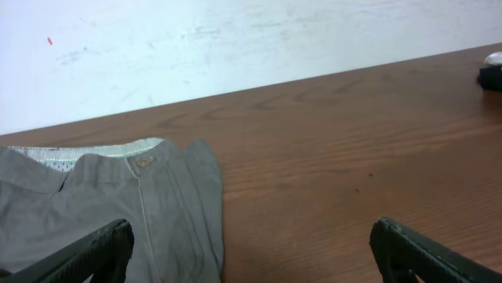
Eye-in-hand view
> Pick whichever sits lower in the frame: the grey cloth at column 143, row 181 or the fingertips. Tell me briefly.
In the frame, the fingertips appear lower than the grey cloth at column 143, row 181.
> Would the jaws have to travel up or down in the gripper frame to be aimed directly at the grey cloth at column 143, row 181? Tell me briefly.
It's down in the gripper's frame.
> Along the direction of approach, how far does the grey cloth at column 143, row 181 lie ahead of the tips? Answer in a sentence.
Moving straight along its axis, the tool tip reaches the level of the grey cloth at column 143, row 181 after 17.7cm.
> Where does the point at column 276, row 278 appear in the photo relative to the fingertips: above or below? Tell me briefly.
In the photo, the point at column 276, row 278 is below the fingertips.
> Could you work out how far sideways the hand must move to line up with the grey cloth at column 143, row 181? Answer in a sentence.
Measured left/right from the fingertips, the grey cloth at column 143, row 181 sits 12.8cm to the left.
